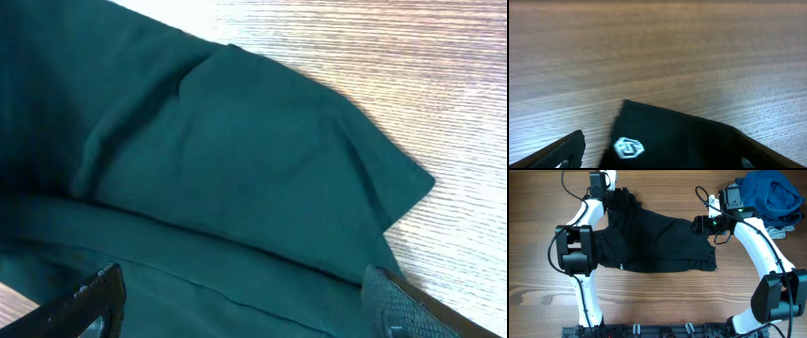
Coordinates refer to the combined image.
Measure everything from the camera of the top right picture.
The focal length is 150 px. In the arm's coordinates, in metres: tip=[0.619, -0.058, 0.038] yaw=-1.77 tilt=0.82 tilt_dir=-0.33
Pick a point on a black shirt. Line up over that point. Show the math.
Black shirt: pixel (695, 139)
Where the gripper would land: (649, 138)
Offset right in the picture ≈ 0.043 m
Offset up in the picture ≈ -0.001 m
Picture right, in the arm's axes = (cos(yaw), sin(yaw)) = (cos(-1.77), sin(-1.77)) = (-0.198, -0.980)
Picture up, in the arm's axes = (-sin(yaw), cos(yaw)) = (0.980, -0.198)
Move = offset right × picture right + offset up × picture up = 0.043 × (-0.198, -0.980) + (-0.001) × (0.980, -0.198) = (-0.009, -0.042) m
New position = tip + move = (0.619, -0.058) + (-0.009, -0.042) = (0.610, -0.100) m
Distance to move = √((-0.009)² + (-0.042)²) = 0.043 m
Lined up already (within 0.02 m)? 0.043 ≥ 0.02, so no
